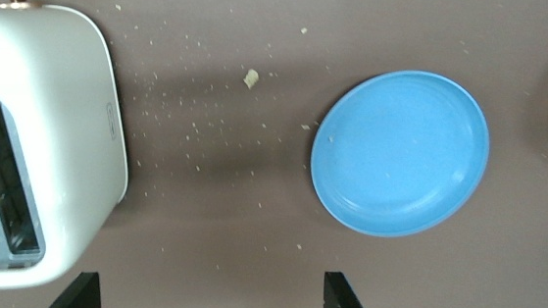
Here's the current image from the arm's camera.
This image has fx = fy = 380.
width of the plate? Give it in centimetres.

19.8 cm

